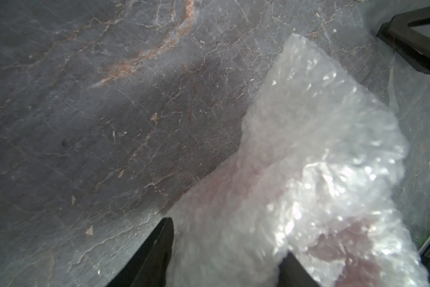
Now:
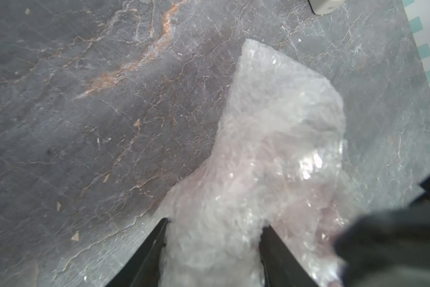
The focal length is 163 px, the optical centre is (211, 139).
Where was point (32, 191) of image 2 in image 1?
[47, 183]
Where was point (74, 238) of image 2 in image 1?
[89, 233]
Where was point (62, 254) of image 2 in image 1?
[76, 247]
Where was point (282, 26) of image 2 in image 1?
[317, 14]
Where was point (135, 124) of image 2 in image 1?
[152, 118]
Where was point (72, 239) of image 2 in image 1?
[86, 233]
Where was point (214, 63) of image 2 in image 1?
[239, 54]
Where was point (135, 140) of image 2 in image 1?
[152, 135]
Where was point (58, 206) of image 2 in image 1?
[73, 199]
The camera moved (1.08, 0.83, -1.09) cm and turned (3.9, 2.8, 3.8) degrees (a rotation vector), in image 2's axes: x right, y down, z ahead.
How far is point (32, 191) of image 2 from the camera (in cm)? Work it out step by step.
Same point in image 1: (47, 183)
Lens distortion: small
Without the rotation = (47, 183) rotated by (-3.9, -2.8, -3.8) degrees = (30, 210)
Disparity in y = 210 - 191 = 19 px
Pixels from centre = 210 - 139 = 71 px
Depth = (focal length * move down - pixels from centre * move ahead) / disparity = (163 * 0.83 - 71 * (-1.09)) / 19 = (135.29 - (-77.39)) / 19 = 212.68 / 19 = 11.2 cm
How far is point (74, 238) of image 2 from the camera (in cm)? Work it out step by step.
Same point in image 1: (89, 233)
Lens distortion: small, but non-square pixels can throw off triangulation
Estimated depth ≈ 11.7 cm
